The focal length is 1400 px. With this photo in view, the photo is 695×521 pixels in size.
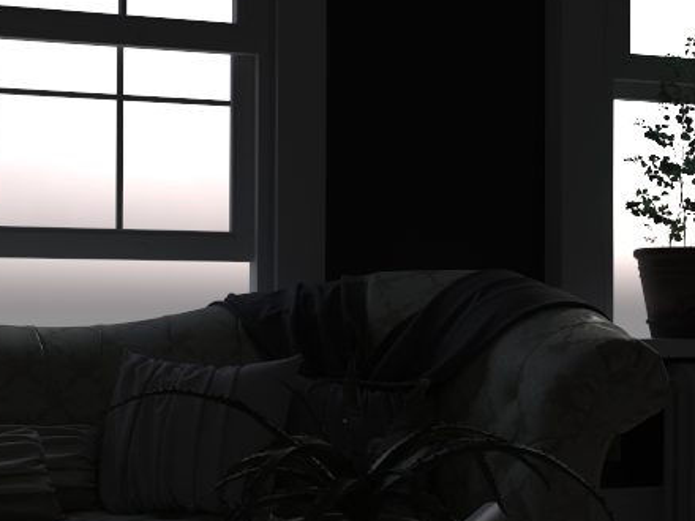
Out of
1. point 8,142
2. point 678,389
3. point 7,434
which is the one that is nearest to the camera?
point 7,434

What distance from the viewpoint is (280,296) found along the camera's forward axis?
4.37m

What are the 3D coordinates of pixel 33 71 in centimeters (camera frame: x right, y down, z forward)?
(-105, -63, 469)

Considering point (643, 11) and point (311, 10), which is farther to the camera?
point (643, 11)

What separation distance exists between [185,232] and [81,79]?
623 millimetres

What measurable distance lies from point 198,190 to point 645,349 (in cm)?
190

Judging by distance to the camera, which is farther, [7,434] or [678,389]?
[678,389]

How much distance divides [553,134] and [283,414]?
194 cm

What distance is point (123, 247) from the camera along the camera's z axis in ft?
15.6

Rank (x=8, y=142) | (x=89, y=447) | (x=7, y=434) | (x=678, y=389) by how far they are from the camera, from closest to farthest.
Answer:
(x=7, y=434) < (x=89, y=447) < (x=8, y=142) < (x=678, y=389)

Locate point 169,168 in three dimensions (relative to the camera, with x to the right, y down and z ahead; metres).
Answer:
(-0.61, -0.32, 4.84)

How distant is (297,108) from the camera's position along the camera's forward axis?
489 centimetres

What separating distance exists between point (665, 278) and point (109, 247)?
2.07m

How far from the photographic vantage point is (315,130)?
4.91 meters

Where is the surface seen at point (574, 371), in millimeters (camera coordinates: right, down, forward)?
(568, 280, 3513)

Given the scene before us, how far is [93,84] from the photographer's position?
4.75 meters

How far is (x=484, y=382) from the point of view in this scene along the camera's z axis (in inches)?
152

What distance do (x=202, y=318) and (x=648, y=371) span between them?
1.42 meters

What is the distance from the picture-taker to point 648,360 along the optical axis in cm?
353

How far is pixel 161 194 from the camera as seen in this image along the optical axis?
4.82 m

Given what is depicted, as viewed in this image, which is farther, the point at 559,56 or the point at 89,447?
the point at 559,56

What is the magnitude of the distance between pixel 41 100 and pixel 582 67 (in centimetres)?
200

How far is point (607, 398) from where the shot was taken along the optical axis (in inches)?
139
